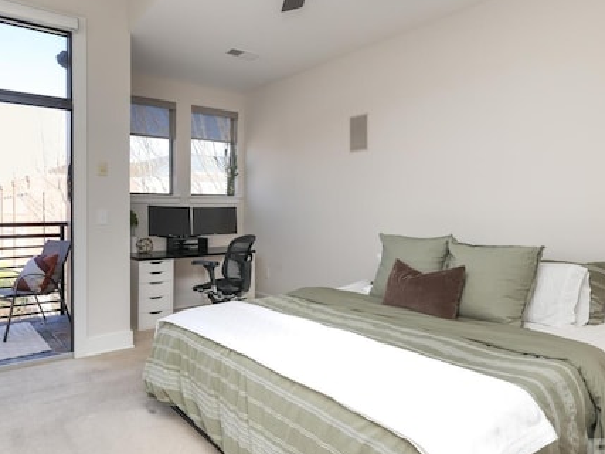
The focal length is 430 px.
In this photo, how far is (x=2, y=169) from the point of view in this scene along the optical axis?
15.1 ft

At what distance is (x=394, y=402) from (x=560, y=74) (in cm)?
254

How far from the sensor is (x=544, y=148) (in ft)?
9.77

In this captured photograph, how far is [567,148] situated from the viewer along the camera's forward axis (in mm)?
2874

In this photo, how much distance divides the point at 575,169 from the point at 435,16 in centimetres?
160

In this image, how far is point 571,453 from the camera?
1.66 meters

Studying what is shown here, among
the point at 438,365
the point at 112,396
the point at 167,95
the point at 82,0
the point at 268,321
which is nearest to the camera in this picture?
the point at 438,365

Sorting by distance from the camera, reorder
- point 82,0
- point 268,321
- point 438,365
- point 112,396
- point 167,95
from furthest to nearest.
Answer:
point 167,95
point 82,0
point 112,396
point 268,321
point 438,365

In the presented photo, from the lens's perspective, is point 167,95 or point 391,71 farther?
point 167,95

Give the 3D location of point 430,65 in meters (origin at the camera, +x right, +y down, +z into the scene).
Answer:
(1.05, -1.33, 3.59)

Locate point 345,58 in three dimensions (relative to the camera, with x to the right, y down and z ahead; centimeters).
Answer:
(42, -168, 428)

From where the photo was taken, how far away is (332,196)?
450cm

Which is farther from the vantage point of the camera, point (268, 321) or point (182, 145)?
point (182, 145)

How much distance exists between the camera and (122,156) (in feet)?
12.2

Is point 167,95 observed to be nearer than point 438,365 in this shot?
No

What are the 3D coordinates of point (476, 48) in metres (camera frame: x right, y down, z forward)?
(1.32, -1.35, 3.31)

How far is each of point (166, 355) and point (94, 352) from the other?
1.48m

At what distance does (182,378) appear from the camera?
2.38 m

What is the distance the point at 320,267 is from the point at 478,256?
208 centimetres

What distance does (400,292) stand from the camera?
9.18 feet

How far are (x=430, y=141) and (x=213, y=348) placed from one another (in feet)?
8.13

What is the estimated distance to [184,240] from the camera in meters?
4.81

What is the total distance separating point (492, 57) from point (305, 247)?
2.59 meters
